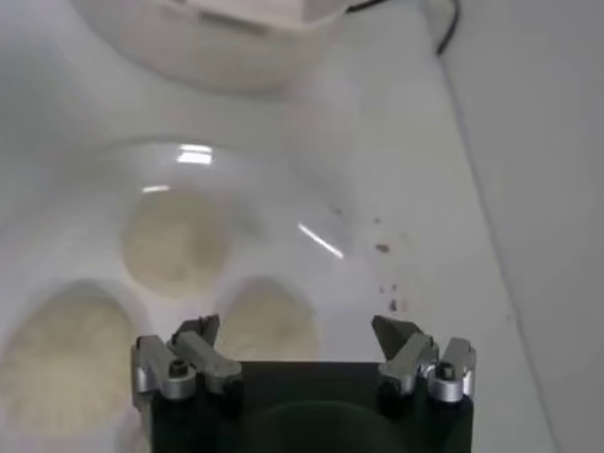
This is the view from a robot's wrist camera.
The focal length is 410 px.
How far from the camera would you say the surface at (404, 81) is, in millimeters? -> ~501 millimeters
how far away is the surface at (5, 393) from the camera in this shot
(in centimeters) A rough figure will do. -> ~24 centimeters
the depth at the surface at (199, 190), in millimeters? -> ~335 millimeters
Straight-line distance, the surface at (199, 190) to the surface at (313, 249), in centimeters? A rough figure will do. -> ~11 centimeters
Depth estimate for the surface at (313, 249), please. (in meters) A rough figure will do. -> ~0.36 meters
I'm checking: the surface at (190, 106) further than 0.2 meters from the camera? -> Yes
